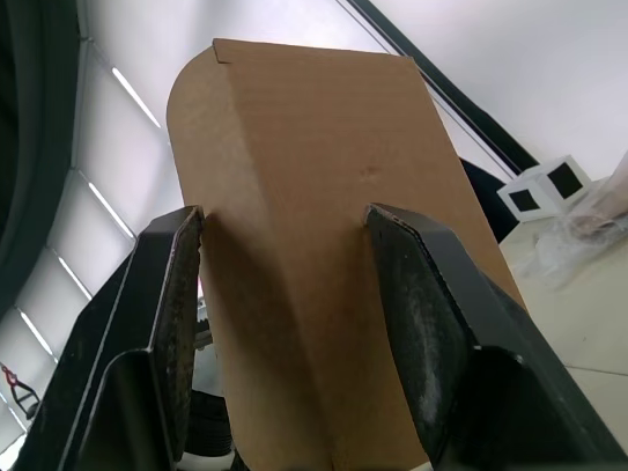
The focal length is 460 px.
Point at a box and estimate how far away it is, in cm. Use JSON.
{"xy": [549, 186], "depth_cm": 68.2}
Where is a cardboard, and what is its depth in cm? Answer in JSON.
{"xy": [293, 135], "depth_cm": 10.3}
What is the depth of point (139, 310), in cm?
6.4
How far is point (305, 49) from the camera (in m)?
0.119
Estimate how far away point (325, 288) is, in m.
0.090
